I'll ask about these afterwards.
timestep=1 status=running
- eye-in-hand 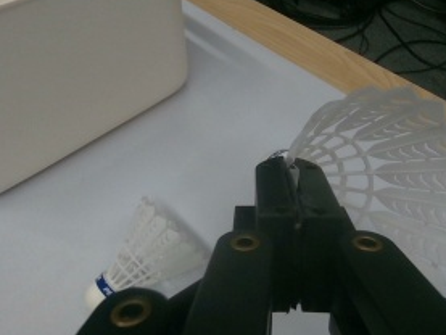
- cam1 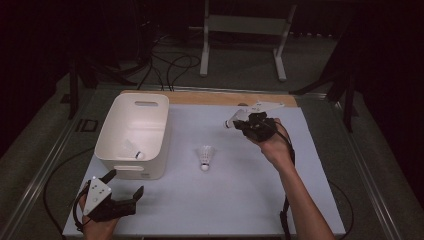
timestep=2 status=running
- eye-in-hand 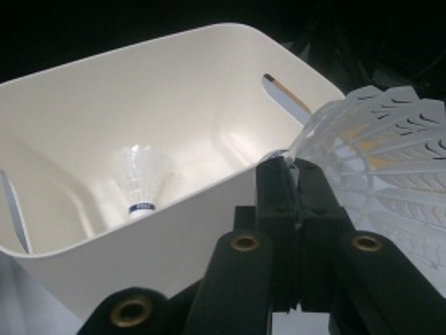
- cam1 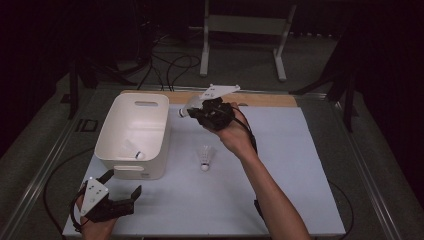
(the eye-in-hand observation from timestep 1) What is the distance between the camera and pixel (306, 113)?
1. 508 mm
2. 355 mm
2. 355 mm
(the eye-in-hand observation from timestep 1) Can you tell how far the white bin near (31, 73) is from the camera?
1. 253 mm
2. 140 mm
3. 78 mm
1. 253 mm
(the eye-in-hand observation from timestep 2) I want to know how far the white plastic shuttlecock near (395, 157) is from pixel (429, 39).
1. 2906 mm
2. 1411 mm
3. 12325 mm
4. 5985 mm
2. 1411 mm
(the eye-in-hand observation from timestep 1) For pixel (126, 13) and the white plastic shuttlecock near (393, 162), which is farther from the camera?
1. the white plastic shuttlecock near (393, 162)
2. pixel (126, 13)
2. pixel (126, 13)
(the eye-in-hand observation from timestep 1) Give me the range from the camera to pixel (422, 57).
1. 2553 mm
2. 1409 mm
2. 1409 mm
